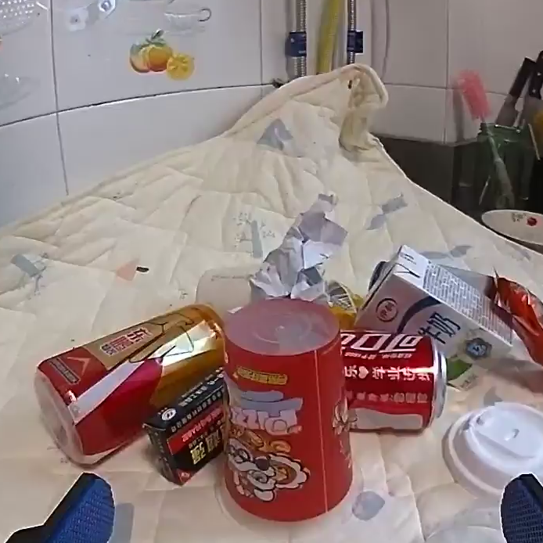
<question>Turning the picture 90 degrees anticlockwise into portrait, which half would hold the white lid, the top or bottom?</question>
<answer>top</answer>
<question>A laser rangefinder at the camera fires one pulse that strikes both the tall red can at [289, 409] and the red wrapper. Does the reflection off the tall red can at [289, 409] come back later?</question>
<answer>no</answer>
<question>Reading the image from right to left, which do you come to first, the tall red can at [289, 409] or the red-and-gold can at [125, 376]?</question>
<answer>the tall red can</answer>
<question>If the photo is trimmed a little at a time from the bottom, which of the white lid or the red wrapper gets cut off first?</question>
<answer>the white lid</answer>
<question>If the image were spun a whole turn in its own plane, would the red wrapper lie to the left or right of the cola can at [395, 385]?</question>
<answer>right</answer>
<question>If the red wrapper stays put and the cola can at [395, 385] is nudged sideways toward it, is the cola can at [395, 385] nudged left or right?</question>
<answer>right</answer>
